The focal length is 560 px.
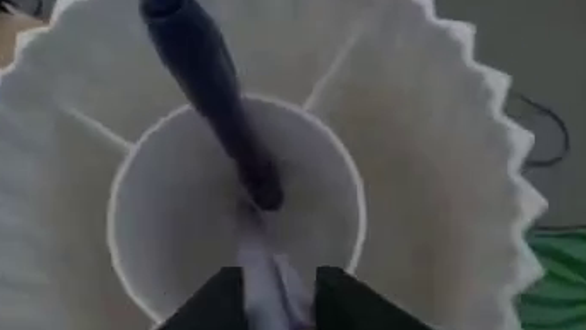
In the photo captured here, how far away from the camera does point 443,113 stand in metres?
0.130

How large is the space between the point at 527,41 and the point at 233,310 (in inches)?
50.48

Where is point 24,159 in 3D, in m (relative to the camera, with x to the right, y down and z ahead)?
(-0.063, -0.001, 0.123)

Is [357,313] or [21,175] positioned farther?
[21,175]

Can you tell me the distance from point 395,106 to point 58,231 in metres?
0.088

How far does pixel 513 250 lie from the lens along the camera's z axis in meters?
0.115

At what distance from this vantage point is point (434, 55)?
4.97 inches

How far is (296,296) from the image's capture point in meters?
0.107

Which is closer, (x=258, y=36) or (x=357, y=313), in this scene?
(x=357, y=313)

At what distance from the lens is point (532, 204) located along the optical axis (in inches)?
4.57

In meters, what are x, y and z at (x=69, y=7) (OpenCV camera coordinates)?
(-0.050, -0.035, 0.119)

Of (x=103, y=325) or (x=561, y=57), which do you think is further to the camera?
(x=561, y=57)

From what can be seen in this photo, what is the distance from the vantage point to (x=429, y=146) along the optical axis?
136 mm

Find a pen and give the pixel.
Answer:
[205,72]

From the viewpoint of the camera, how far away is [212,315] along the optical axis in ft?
0.256

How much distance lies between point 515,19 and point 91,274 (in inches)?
50.09

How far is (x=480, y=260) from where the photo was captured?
12.3 centimetres

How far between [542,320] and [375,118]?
7.3 centimetres
